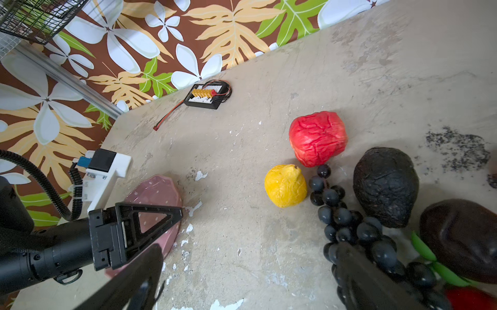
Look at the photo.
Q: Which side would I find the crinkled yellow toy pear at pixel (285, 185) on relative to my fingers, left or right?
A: Right.
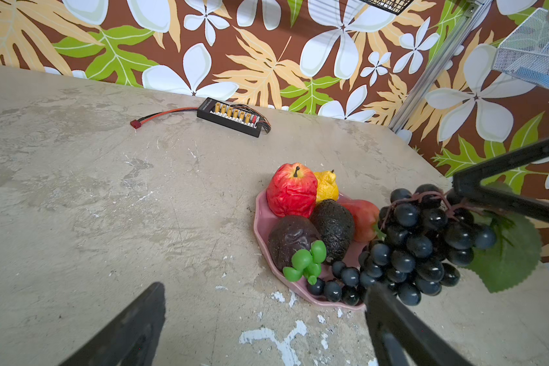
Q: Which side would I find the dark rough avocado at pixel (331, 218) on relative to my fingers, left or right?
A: Right.
